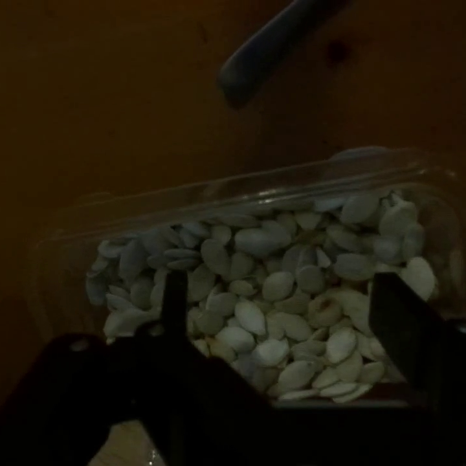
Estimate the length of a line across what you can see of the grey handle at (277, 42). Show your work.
Physical size ≈ 1.5 cm
Endpoints: (262, 27), (287, 51)
Size in the image = √((287 - 262)² + (51 - 27)²) = 35 px
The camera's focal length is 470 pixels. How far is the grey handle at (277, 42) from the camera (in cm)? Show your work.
Depth = focal length × physical size / size in the image = 470 × 1.5 / 35 = 20.1 cm
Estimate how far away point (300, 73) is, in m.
0.214
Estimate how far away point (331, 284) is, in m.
0.216
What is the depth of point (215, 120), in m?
0.228
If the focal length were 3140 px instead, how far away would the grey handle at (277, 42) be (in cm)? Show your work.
Depth = focal length × physical size / size in the image = 3140 × 1.5 / 35 = 134.6 cm
